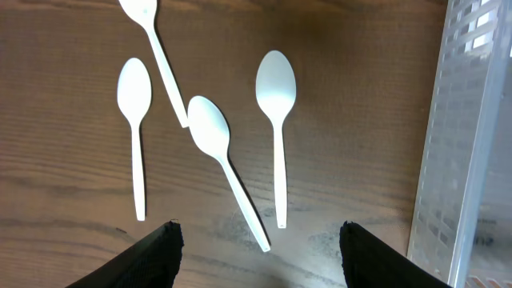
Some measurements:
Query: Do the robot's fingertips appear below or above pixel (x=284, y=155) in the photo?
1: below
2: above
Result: 1
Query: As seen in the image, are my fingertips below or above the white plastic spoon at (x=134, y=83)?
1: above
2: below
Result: 2
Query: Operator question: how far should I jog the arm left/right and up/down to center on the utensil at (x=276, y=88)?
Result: 18 millimetres right; 12 millimetres up
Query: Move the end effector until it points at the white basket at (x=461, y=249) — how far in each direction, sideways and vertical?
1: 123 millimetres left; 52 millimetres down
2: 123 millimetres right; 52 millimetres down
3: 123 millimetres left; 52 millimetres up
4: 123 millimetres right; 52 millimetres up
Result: 2
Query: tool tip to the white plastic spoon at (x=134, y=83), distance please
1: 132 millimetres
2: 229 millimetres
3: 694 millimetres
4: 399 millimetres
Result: 2
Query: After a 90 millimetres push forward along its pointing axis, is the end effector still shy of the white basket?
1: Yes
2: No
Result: 2
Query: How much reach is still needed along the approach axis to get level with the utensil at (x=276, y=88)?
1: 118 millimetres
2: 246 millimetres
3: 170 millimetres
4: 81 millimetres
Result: 3
